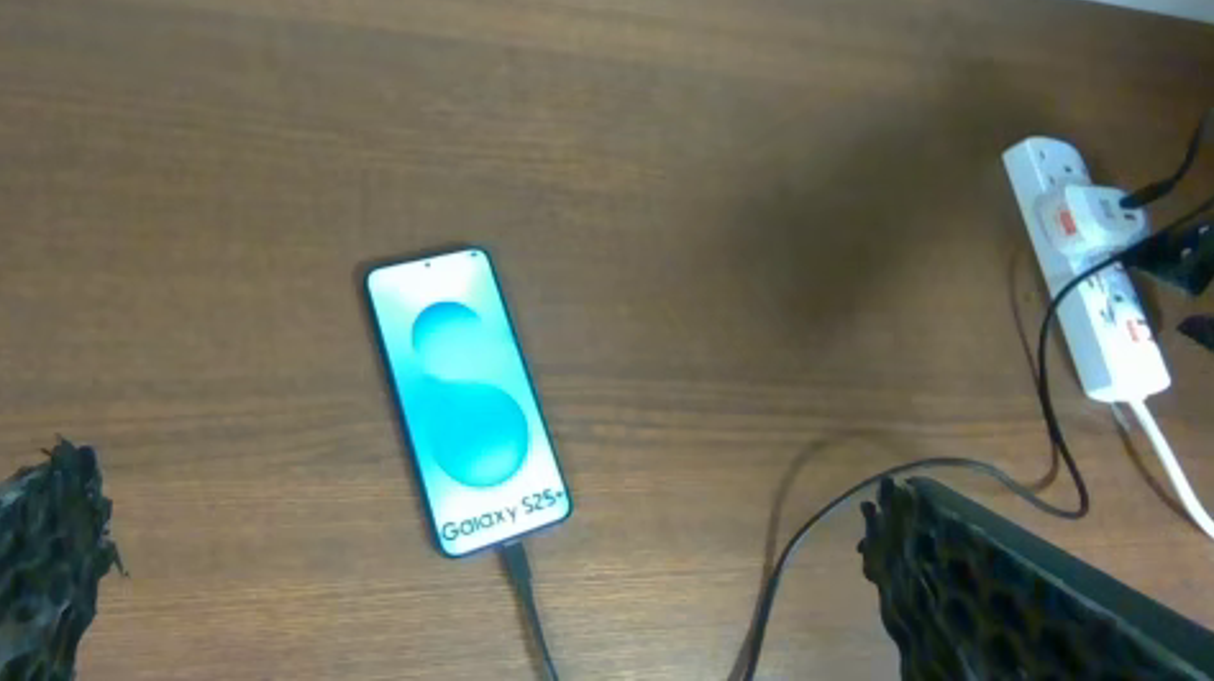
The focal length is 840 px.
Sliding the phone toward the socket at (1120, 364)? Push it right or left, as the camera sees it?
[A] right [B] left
[A] right
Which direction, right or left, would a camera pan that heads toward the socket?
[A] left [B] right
[B] right
